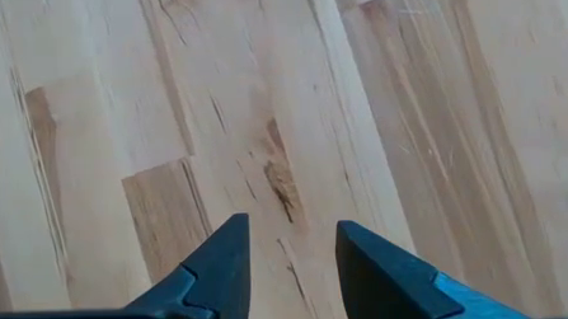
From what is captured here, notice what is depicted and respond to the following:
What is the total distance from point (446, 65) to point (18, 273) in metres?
0.25

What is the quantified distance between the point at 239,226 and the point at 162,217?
0.413 ft

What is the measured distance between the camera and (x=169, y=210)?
21.0 cm

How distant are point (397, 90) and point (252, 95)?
0.225 ft

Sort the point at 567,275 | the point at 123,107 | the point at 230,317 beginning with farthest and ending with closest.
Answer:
the point at 123,107 → the point at 567,275 → the point at 230,317

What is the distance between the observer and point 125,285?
213mm

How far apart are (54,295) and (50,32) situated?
5.75 inches

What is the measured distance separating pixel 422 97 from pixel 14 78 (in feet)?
0.72

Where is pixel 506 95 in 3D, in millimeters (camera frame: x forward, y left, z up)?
(185, -97, 28)

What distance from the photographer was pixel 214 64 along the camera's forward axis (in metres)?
0.21

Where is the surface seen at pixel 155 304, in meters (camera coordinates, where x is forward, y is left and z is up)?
(0.060, 0.019, -0.022)

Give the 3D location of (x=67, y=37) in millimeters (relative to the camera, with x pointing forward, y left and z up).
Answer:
(220, 119, 67)

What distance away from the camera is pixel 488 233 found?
18.6 centimetres

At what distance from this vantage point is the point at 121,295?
0.700 ft

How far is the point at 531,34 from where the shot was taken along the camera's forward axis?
184mm

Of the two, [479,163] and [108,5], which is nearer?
[479,163]

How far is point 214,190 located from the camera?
0.676 feet

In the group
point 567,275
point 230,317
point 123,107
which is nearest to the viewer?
point 230,317

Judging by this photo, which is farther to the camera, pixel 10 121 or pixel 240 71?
pixel 10 121

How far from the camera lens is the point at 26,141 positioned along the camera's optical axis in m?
0.22

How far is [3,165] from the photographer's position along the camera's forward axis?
0.23 metres

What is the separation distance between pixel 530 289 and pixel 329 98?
122mm

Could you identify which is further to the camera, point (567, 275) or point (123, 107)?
point (123, 107)
